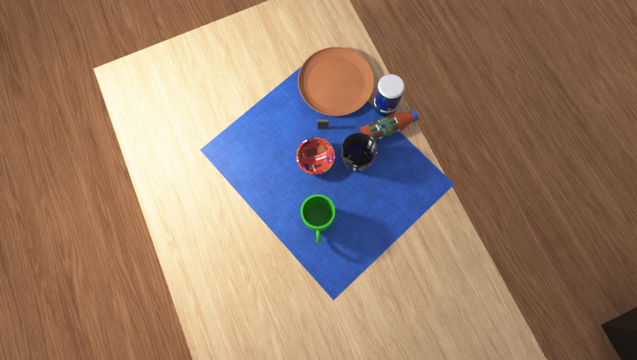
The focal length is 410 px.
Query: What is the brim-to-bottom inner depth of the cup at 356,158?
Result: 86 mm
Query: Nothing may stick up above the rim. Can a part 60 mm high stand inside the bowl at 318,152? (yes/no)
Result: no
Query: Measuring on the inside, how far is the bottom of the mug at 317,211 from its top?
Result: 92 mm
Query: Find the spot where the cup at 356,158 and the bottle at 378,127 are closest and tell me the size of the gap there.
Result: 9 mm
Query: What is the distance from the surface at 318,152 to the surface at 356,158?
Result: 103 mm
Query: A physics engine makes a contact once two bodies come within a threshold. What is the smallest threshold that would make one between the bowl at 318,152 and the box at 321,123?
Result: 38 mm
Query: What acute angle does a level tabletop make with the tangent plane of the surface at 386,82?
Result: 1 degree
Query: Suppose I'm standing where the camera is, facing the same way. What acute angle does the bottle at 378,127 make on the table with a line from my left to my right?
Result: 23 degrees
